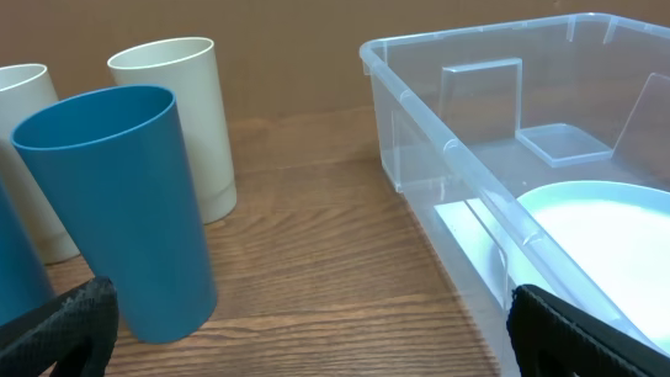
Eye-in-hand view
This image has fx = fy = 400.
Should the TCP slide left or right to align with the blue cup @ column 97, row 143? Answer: Left
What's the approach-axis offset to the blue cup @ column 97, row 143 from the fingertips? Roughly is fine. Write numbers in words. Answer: Eleven centimetres
